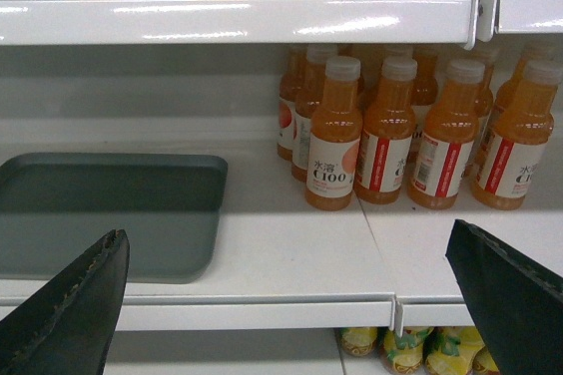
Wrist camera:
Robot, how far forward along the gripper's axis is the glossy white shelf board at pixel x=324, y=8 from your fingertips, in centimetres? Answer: Roughly 20.6 centimeters
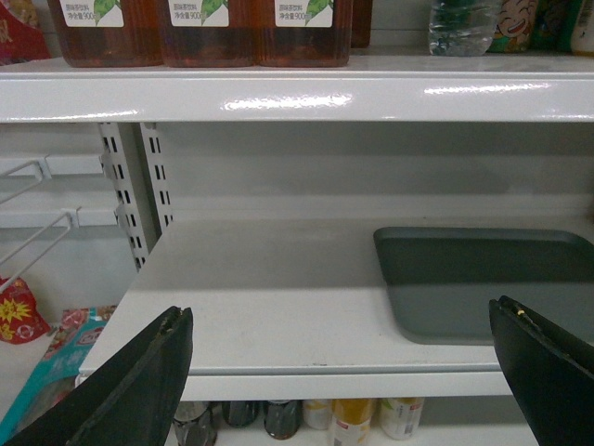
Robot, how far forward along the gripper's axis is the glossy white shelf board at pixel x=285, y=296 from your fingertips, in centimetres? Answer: Roughly 30.0 centimeters
